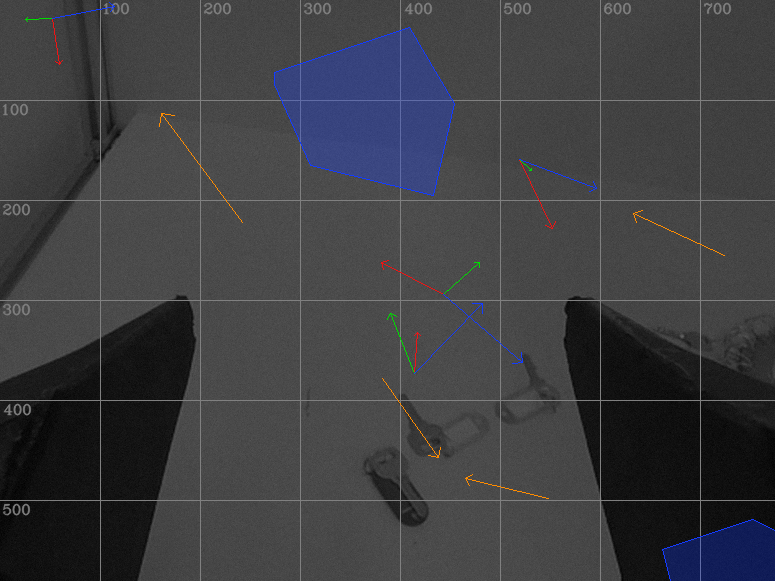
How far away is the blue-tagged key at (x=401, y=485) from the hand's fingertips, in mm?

304

